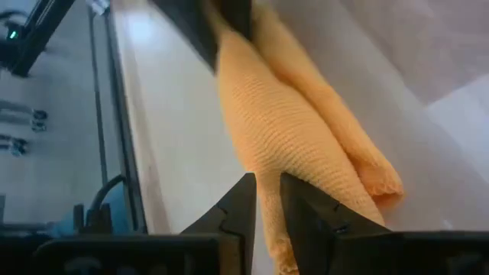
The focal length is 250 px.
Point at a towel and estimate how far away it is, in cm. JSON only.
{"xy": [299, 137], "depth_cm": 10.4}
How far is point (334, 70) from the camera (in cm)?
12.6
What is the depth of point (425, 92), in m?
0.103
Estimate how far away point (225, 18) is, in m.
0.145
